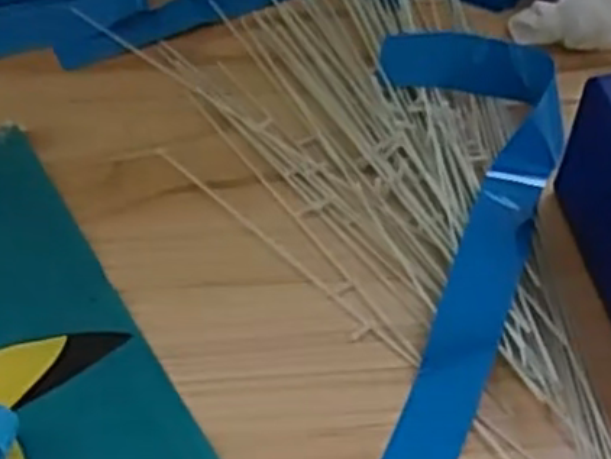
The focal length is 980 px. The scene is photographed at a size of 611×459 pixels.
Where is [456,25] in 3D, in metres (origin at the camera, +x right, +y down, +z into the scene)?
(0.111, -0.148, 0.737)

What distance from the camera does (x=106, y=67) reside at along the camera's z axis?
2.389ft

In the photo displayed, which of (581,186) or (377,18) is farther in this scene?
(377,18)

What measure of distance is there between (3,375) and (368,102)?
304 mm

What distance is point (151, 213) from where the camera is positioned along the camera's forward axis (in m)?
0.637

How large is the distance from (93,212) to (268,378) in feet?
0.564

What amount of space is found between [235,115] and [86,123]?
0.103 m

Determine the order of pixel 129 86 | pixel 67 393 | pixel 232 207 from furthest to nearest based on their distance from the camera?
pixel 129 86 → pixel 232 207 → pixel 67 393

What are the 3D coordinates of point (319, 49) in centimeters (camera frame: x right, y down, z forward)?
(1.0, -12.8, 72.4)

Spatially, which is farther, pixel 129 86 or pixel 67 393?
pixel 129 86

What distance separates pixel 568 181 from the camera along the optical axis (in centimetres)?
61.3

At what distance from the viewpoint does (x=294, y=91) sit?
2.298ft

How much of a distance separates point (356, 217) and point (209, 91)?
158 millimetres

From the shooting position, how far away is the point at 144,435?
0.527 m

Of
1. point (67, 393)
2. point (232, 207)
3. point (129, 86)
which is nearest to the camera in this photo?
point (67, 393)

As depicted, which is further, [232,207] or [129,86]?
[129,86]

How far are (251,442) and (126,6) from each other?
1.272 ft

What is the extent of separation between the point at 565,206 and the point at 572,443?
167 mm

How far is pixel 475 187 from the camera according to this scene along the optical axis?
62.1cm

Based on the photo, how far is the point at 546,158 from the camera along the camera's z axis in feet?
2.142

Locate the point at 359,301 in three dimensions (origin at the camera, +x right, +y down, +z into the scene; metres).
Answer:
(0.033, 0.044, 0.585)

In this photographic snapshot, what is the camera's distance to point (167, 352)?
56.7 cm

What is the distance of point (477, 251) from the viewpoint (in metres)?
0.582
